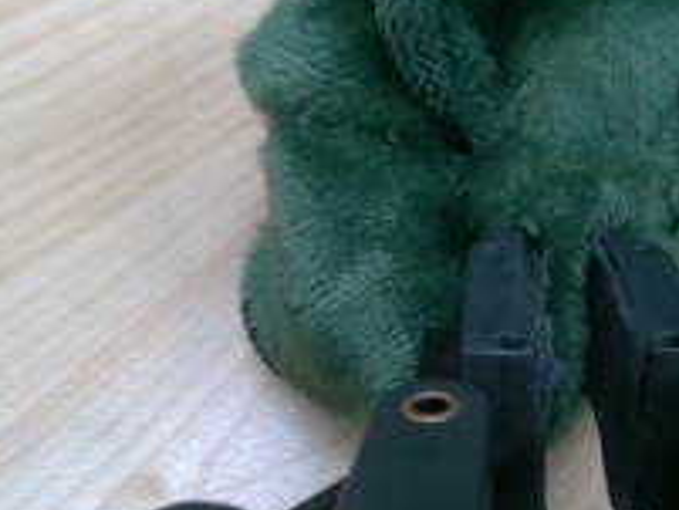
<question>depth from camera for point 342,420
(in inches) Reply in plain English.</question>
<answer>The depth is 5.5 inches.</answer>
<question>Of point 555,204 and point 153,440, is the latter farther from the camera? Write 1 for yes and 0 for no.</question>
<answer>1</answer>
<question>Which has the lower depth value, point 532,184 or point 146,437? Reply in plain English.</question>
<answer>Should be point 532,184.</answer>
